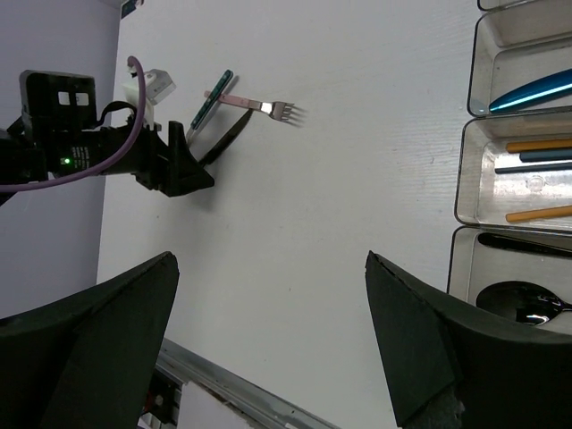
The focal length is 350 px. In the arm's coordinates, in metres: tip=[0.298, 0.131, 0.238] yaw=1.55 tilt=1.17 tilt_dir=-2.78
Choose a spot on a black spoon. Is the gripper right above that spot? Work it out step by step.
Black spoon: pixel (527, 303)
Where the gripper would land: (442, 264)
Offset right in the picture: about 0.066 m
Offset up in the picture: about -0.029 m
Picture right, in the arm's axes = (cos(yaw), sin(yaw)) = (cos(1.55), sin(1.55)) = (0.021, 1.000)
Picture up, in the arm's axes = (-sin(yaw), cos(yaw)) = (-1.000, 0.021)
Move = offset right * picture right + offset up * picture up = 0.066 * (0.021, 1.000) + (-0.029) * (-1.000, 0.021) = (0.030, 0.065) m
Goal = tip + move = (0.298, 0.131) + (0.030, 0.065) = (0.328, 0.196) m
Length of the move = sqrt(0.030^2 + 0.065^2) = 0.072 m
Lined up (within 0.02 m)? 0.072 >= 0.02, so no
